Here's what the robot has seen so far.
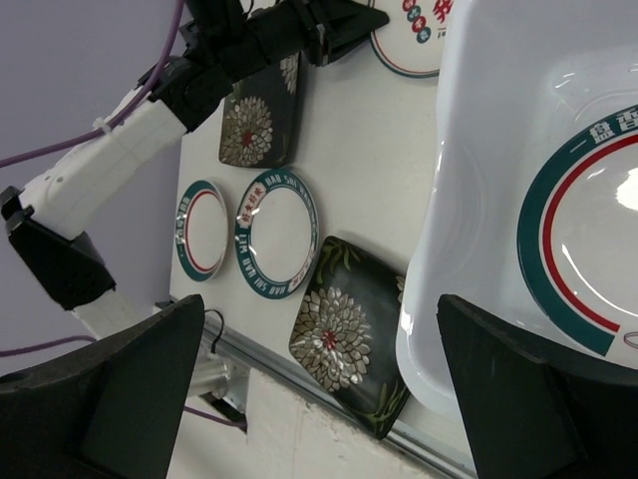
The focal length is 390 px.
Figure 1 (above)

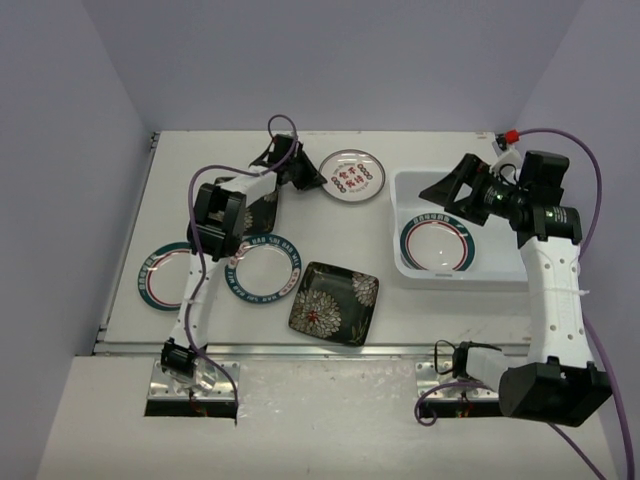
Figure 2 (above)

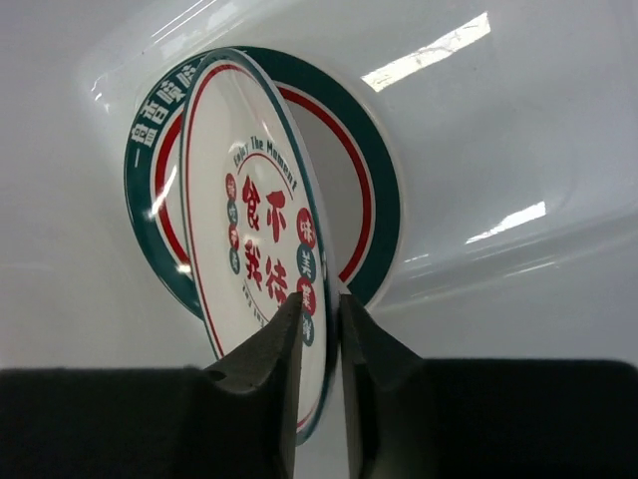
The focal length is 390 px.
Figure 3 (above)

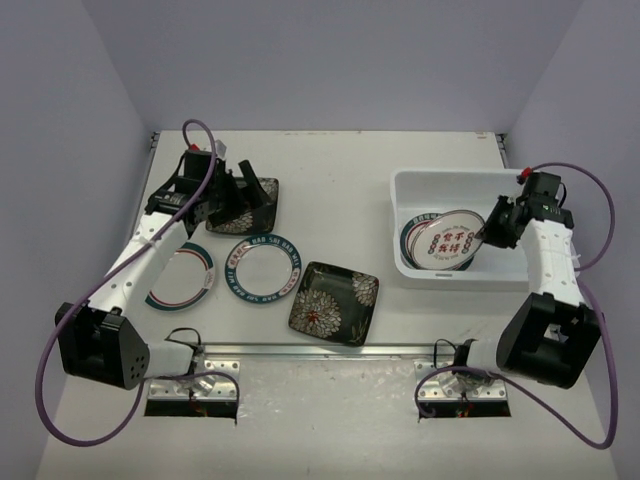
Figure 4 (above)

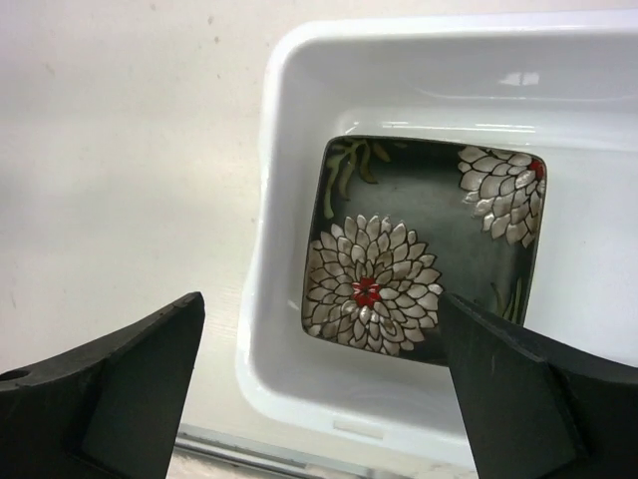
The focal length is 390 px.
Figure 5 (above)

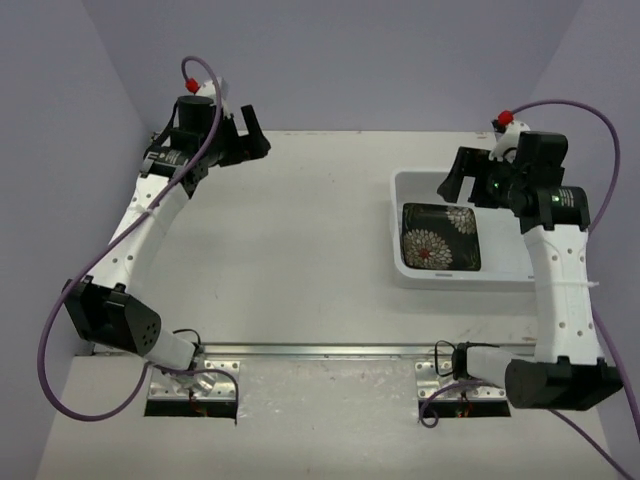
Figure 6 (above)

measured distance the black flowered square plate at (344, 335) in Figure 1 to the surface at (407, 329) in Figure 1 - 233 millimetres
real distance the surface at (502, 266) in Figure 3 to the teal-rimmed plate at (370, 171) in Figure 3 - 108 millimetres
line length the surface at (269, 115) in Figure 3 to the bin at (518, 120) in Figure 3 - 151 millimetres
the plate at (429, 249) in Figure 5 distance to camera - 355 millimetres
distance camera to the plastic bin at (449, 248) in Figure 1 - 305 millimetres
